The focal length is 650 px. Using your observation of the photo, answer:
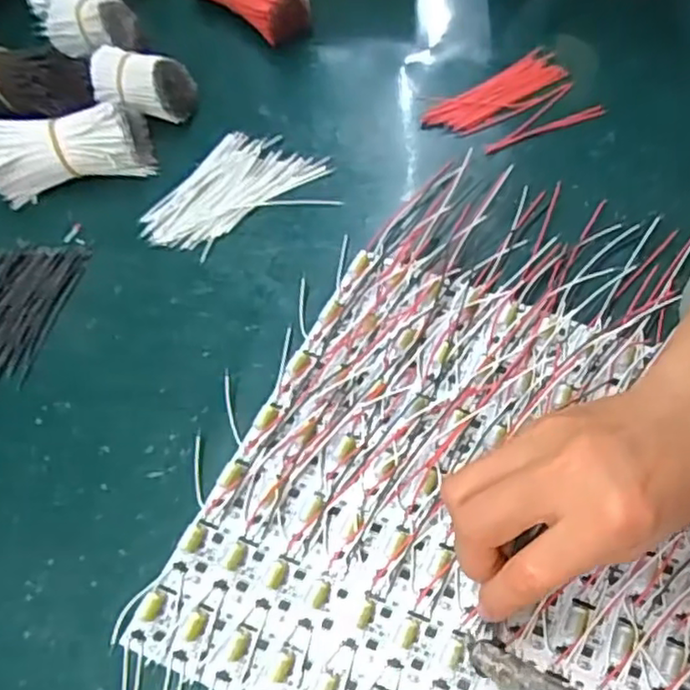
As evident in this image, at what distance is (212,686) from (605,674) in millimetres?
173

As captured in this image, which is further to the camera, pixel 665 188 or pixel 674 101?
pixel 674 101

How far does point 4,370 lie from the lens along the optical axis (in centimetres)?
38.6

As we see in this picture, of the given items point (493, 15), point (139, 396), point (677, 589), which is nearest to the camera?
point (677, 589)

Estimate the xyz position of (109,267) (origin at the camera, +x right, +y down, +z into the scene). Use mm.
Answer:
(-127, -36, 417)

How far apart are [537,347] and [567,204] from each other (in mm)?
105

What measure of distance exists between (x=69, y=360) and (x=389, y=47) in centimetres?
29.4

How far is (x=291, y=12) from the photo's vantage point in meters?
0.49

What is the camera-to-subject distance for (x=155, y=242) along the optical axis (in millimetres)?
423

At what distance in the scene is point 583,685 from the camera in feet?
0.80

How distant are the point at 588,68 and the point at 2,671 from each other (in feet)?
1.57

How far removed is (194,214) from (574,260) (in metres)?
0.22

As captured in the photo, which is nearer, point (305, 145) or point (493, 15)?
point (305, 145)

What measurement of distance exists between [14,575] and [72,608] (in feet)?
0.11

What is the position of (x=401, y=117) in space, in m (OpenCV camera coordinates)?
(0.042, -0.138, 0.453)

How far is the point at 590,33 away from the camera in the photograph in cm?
47.8

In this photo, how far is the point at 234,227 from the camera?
42.1 centimetres

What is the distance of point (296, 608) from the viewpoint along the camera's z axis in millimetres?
287

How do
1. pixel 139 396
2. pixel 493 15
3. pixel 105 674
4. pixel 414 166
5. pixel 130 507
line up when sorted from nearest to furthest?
pixel 105 674 < pixel 130 507 < pixel 139 396 < pixel 414 166 < pixel 493 15

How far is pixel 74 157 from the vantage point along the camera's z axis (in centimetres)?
43.9

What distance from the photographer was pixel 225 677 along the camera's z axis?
275 mm

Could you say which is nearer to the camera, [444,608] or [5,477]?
[444,608]

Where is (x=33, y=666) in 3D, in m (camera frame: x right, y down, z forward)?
(-0.136, 0.145, 0.294)
